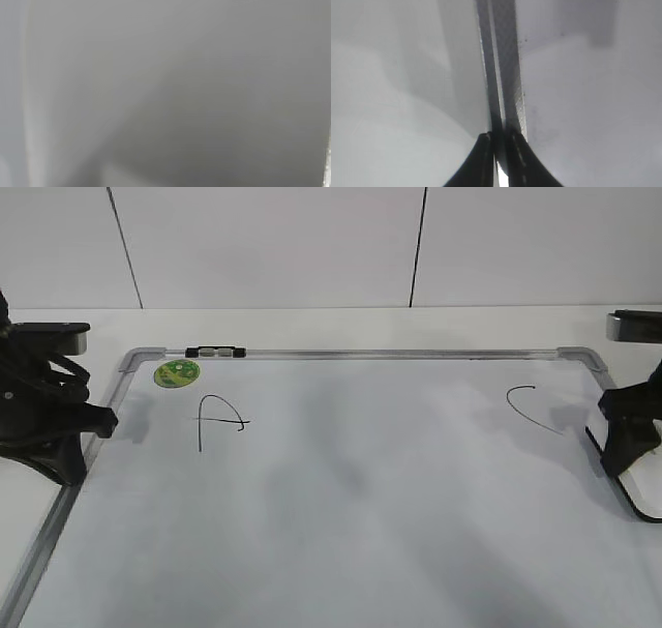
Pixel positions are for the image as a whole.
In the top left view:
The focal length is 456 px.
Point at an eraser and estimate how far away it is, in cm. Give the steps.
Location: (182, 146)
Edges: (28, 160), (325, 160)
Size in pixels = 325 - 28 = 297 px
Real size ≈ 6.1 cm
Depth = focal length · real size / size in pixels = 456 · 6.1 / 297 = 9.4 cm
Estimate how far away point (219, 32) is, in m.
0.086
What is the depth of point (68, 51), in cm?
8.6
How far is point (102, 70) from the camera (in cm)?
8.7
